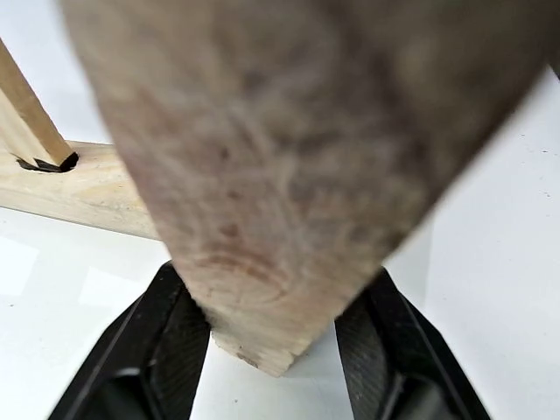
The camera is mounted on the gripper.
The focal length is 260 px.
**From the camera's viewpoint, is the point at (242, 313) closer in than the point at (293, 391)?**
yep

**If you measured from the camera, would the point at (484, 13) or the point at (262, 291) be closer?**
the point at (484, 13)

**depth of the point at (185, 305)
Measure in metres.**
about 0.064 metres

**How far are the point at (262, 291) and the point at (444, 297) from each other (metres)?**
about 0.102 metres

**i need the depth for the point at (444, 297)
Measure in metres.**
about 0.122 metres

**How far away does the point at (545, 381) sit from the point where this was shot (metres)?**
about 0.104 metres

